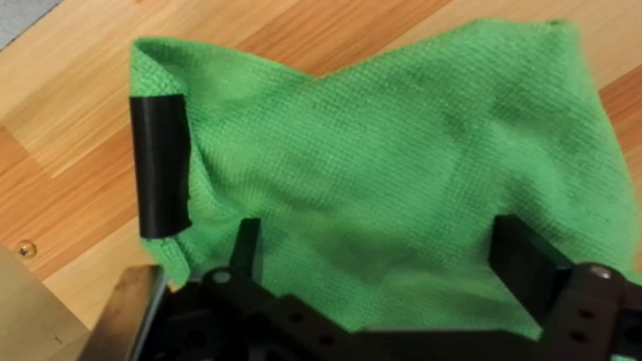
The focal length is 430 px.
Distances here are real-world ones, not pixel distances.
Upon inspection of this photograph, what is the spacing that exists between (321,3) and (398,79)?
0.04m

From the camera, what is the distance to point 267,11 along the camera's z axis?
0.500 feet

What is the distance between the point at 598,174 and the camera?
147mm

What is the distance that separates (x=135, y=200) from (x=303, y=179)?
76 mm

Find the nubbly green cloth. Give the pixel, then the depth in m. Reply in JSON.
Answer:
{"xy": [377, 150], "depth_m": 0.151}

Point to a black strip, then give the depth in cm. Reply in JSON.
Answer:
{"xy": [161, 167], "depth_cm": 14.6}

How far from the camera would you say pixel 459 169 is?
15.4 centimetres

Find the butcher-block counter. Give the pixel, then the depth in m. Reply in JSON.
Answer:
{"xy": [69, 98], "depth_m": 0.161}

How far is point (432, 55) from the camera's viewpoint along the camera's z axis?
5.46 inches

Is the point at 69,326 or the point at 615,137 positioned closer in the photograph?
the point at 615,137

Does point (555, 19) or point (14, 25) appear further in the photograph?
point (14, 25)

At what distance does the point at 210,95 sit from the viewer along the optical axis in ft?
0.49

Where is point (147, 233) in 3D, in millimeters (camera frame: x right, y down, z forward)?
(-62, 19, 151)

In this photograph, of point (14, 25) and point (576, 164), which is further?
point (14, 25)

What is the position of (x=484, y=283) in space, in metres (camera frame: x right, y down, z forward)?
(0.064, 0.040, 0.168)

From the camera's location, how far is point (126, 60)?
0.16m

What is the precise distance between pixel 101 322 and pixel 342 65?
0.12 meters

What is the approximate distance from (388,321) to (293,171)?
75 millimetres

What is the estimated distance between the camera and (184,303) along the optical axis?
11.0 cm

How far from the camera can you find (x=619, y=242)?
153 millimetres
